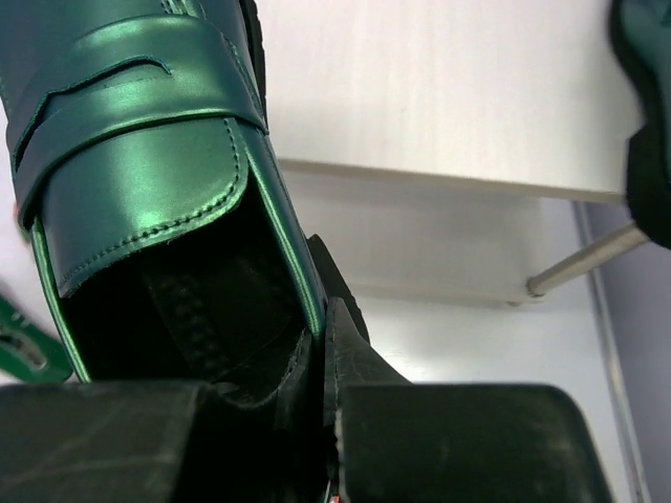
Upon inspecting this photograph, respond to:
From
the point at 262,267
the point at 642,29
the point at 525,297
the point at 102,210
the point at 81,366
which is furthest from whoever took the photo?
the point at 525,297

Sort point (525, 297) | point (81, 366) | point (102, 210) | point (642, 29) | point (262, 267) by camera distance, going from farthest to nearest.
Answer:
point (525, 297) > point (642, 29) > point (262, 267) > point (81, 366) > point (102, 210)

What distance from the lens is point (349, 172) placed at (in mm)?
291

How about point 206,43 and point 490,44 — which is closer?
point 206,43

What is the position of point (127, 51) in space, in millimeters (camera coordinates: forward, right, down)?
(105, -54, -52)

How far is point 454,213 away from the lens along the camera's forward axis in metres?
0.604

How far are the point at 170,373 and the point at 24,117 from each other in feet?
0.307

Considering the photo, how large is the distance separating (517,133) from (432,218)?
0.972ft

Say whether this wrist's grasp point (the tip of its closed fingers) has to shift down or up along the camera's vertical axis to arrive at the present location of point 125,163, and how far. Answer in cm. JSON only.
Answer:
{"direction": "up", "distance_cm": 4.1}

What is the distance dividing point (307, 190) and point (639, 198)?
42.0cm

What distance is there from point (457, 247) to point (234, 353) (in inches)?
18.71

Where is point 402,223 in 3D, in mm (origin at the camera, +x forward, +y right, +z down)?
(593, 92, -44)

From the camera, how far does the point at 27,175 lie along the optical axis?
4.23 inches

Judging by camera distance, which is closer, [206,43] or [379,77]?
[206,43]

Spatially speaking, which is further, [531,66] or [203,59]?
[531,66]

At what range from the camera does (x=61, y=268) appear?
10.7 cm

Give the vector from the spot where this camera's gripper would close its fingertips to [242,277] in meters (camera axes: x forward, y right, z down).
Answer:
(0.010, -0.031, -0.011)

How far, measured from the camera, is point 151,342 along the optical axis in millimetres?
150

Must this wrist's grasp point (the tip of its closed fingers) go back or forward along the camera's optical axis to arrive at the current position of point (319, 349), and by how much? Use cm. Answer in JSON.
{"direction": "back", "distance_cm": 4.5}

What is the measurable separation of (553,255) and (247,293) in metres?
0.586

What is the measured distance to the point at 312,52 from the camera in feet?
1.067

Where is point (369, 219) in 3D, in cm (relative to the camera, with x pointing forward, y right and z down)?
(59.2, 4.6, -5.0)

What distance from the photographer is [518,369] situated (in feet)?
1.925

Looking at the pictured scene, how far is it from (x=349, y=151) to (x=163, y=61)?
0.194 meters

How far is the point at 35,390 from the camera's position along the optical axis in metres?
0.034

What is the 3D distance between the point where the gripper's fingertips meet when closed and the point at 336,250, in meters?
0.422

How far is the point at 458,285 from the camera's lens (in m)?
0.563
